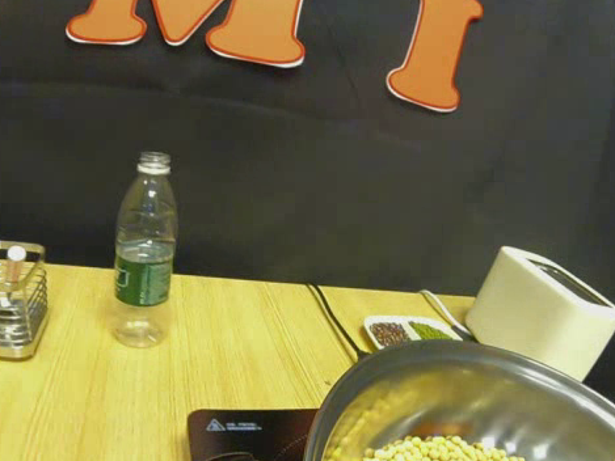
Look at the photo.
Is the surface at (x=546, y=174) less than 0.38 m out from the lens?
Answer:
No
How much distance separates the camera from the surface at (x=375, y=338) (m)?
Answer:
0.509
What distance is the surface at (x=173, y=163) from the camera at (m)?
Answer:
0.631
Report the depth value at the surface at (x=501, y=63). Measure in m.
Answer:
0.688
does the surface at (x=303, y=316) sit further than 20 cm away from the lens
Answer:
Yes
